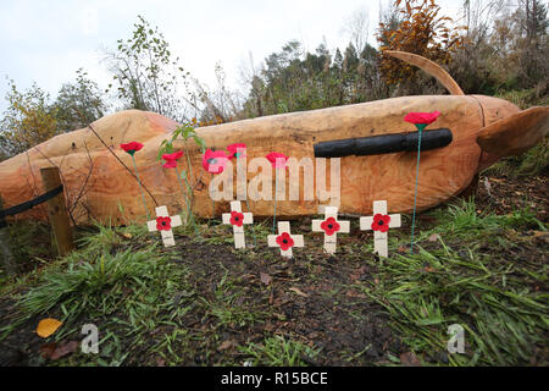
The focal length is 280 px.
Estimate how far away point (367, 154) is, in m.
0.84
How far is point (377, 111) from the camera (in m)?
0.83
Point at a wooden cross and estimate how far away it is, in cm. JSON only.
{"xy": [381, 226], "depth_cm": 68.0}
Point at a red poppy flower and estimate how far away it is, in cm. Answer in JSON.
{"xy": [421, 117], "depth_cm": 61.6}
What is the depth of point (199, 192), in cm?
99.4
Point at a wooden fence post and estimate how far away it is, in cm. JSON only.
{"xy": [57, 211], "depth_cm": 88.4}
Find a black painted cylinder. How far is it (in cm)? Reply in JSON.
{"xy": [383, 144], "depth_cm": 80.7}
